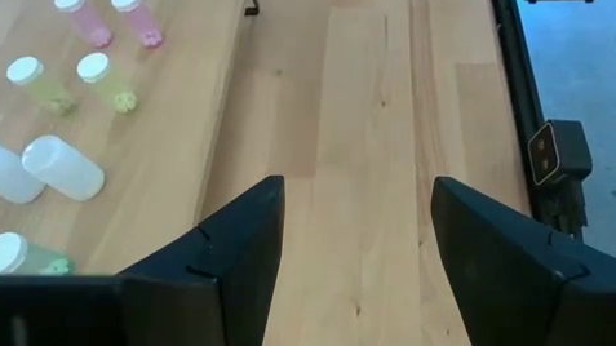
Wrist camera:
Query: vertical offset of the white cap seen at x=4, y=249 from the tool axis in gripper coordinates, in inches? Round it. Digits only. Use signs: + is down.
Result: 4
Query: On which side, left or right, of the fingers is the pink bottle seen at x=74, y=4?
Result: left
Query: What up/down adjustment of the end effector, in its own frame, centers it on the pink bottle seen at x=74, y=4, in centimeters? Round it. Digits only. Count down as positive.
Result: -3
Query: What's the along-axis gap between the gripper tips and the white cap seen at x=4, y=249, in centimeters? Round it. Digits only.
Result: 13
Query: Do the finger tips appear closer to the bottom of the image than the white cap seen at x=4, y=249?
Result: no
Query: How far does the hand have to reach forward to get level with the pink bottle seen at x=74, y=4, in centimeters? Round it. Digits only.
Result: 32
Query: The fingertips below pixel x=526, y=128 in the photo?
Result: yes
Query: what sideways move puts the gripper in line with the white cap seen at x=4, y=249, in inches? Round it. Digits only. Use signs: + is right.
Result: -9
